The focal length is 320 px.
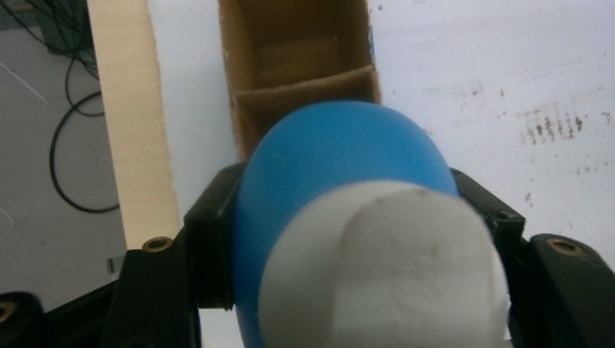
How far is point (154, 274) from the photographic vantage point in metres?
0.07

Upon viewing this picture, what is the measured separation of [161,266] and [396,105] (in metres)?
0.35

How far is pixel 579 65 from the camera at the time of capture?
364 millimetres

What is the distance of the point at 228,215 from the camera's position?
0.267 ft

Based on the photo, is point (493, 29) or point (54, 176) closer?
point (493, 29)

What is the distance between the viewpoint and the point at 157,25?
38.9cm

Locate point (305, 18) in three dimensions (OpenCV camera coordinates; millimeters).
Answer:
(-3, -160, 321)

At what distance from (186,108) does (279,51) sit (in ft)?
0.44

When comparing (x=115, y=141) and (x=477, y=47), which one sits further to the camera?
(x=115, y=141)

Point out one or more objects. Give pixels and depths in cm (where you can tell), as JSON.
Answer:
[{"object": "cardboard divider", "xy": [305, 90], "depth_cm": 22.0}, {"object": "blue bottle", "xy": [334, 167]}]

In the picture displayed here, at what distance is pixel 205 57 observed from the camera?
385 mm

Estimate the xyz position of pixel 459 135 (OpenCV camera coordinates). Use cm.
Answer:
(17.8, -4.6, 36.9)

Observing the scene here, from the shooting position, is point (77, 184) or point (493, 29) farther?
point (77, 184)

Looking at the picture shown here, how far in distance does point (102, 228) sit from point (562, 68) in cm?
129.7

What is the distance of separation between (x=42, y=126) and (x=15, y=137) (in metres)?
0.11

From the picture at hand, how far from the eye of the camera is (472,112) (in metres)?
0.37

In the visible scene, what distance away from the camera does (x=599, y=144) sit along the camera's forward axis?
1.192ft

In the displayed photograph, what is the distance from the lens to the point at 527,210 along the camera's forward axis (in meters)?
0.37
